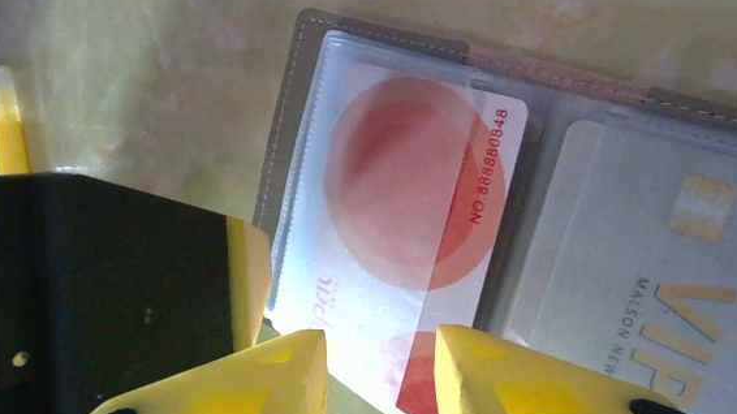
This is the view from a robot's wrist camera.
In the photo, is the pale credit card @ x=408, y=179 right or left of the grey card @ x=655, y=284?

Left

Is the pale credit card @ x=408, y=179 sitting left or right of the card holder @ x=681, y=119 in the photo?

Left

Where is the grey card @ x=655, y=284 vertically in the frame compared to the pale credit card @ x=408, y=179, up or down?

Down

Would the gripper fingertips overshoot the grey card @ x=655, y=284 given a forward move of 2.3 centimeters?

Yes

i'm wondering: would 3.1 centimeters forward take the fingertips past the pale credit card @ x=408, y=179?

No

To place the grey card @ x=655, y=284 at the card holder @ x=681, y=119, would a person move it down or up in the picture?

Up

